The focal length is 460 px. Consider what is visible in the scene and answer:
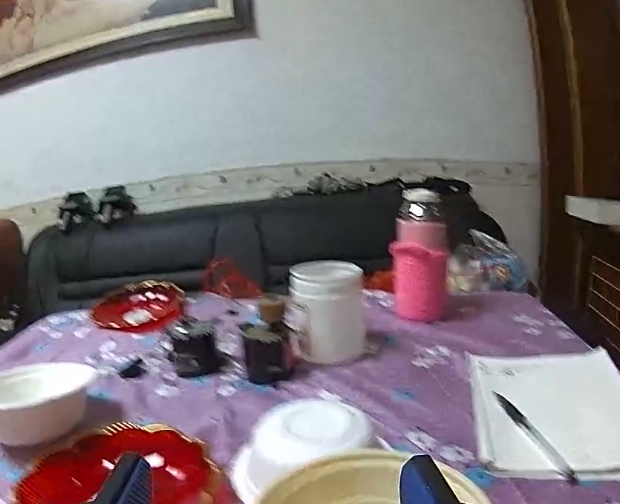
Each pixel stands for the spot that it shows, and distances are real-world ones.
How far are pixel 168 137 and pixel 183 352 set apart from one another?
1.458 metres

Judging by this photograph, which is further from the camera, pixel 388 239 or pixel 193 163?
pixel 193 163

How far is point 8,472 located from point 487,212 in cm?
188.4

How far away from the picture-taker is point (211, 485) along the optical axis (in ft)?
0.953

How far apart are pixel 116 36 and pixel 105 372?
167.2cm

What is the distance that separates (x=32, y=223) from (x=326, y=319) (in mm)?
1829

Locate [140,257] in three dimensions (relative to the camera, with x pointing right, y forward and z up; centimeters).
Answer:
(-60.6, 157.3, -0.8)

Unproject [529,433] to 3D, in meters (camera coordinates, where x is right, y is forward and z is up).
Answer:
(0.198, 0.347, -0.150)

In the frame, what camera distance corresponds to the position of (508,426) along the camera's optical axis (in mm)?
364

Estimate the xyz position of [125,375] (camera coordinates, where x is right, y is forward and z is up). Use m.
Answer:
(-0.225, 0.508, -0.146)

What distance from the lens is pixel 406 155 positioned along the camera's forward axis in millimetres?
1807

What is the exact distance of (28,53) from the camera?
165.6 cm

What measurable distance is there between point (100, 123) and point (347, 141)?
1020 millimetres

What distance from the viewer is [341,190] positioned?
1.746 metres

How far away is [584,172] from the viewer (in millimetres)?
1305

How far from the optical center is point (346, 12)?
1691mm

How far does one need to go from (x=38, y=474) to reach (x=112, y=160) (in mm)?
1705

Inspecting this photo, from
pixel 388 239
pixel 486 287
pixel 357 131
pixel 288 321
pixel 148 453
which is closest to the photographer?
pixel 148 453

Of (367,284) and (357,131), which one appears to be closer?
(367,284)

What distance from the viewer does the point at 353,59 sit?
1729mm

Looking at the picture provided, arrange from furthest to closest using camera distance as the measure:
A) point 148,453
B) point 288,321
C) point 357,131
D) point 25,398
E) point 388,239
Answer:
1. point 357,131
2. point 388,239
3. point 288,321
4. point 25,398
5. point 148,453

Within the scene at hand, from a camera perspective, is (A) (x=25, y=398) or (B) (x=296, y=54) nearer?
(A) (x=25, y=398)

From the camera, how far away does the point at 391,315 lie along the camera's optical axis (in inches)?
26.36
